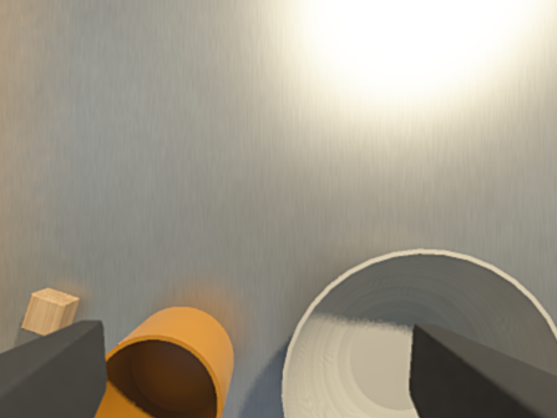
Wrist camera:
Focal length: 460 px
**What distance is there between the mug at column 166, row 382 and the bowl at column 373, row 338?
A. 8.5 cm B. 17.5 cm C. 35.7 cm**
B

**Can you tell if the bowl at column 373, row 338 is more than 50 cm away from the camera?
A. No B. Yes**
A

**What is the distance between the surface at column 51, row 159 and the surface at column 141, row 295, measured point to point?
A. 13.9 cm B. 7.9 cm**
A

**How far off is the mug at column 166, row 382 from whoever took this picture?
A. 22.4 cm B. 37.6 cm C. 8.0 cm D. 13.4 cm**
B

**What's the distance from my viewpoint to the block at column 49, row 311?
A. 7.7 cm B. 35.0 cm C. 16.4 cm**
B

